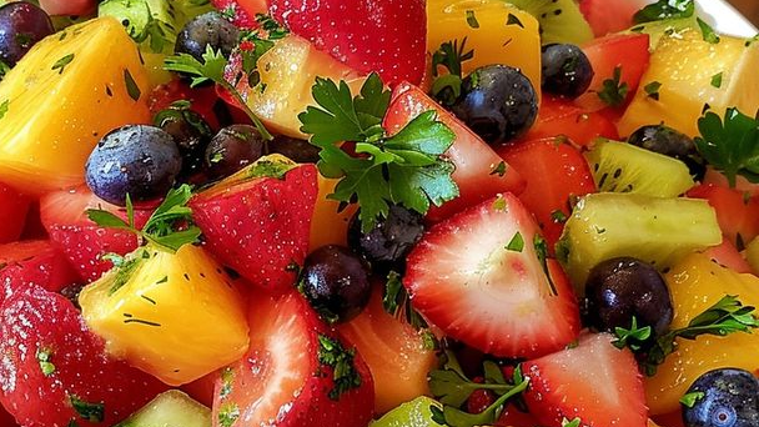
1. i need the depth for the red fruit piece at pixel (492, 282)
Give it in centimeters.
24.6 cm
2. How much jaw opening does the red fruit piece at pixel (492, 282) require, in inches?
1.1 in
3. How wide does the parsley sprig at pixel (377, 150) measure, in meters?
0.027 m
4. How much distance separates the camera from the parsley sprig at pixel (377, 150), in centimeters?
24.6 cm
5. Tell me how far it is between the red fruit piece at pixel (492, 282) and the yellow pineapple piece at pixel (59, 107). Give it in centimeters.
7.7 cm
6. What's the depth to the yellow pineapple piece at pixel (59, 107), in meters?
0.262 m
